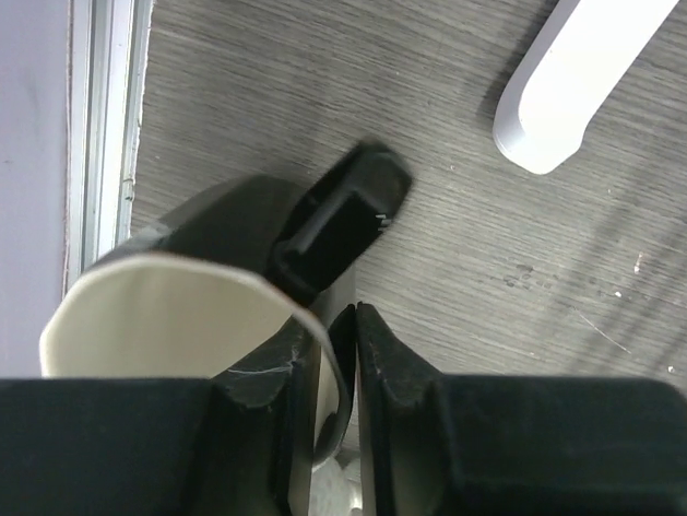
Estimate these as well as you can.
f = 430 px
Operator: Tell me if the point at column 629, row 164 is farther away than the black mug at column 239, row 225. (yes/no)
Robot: yes
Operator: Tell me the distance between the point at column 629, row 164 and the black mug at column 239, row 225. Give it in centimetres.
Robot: 16.5 centimetres
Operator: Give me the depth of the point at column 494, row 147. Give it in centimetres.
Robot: 18.5 centimetres
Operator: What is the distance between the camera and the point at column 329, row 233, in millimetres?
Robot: 109 millimetres
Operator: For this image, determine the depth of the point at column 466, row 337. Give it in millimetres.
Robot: 226 millimetres
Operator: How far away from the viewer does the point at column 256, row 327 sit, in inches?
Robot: 5.9 inches
